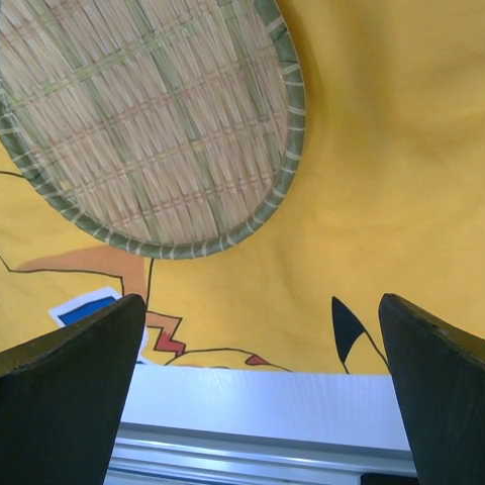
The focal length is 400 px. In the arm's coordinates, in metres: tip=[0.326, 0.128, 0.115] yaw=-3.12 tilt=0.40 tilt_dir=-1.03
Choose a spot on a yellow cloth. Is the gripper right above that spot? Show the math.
Yellow cloth: pixel (443, 192)
Where the gripper would land: (296, 200)
Error right in the picture ≈ 0.079 m
Error up in the picture ≈ 0.011 m
Picture right, in the arm's axes = (cos(yaw), sin(yaw)) = (cos(-3.12), sin(-3.12)) = (-1.000, -0.022)
Picture up, in the arm's axes = (-sin(yaw), cos(yaw)) = (0.022, -1.000)
Move = error right · picture right + error up · picture up = 0.079 · (-1.000, -0.022) + 0.011 · (0.022, -1.000) = (-0.079, -0.013) m
Goal = tip + move = (0.326, 0.128) + (-0.079, -0.013) = (0.247, 0.115) m
Distance to move = √((-0.079)² + (-0.013)²) = 0.080 m
Lined up (within 0.02 m)? 0.080 ≥ 0.02, so no
